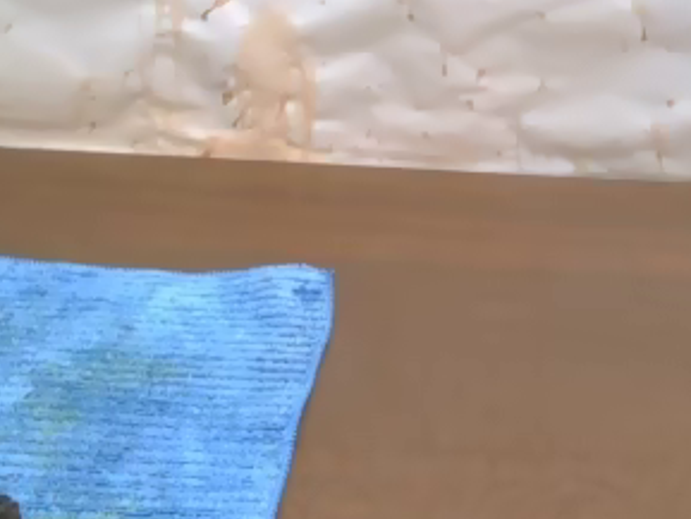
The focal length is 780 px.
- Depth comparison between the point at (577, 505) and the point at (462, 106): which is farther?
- The point at (462, 106).
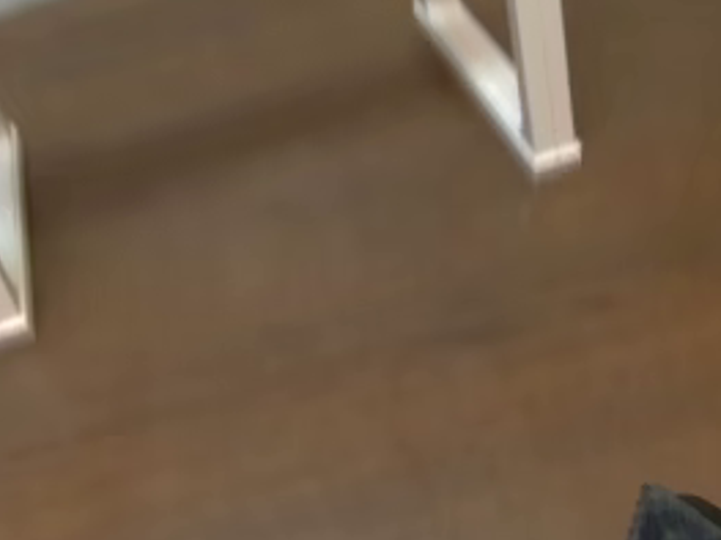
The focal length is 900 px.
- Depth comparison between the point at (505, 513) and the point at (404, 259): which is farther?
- The point at (404, 259).
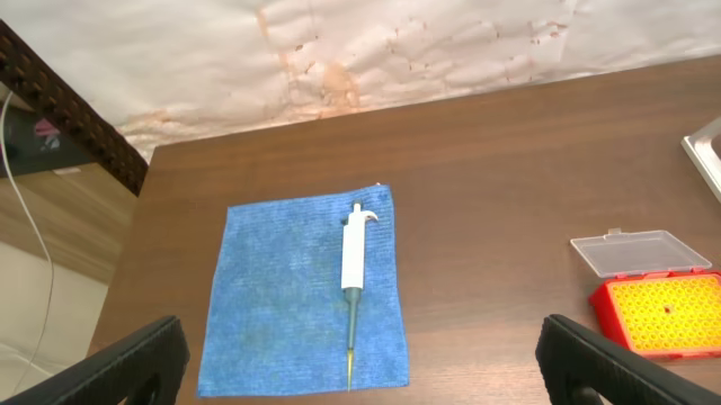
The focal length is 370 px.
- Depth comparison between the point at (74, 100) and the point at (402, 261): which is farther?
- The point at (74, 100).
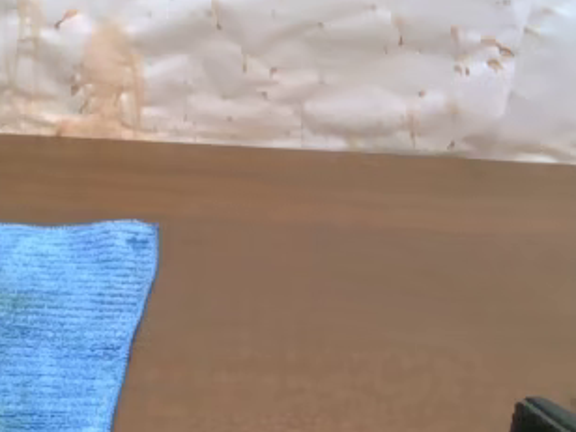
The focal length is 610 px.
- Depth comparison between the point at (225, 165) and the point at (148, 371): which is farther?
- The point at (225, 165).
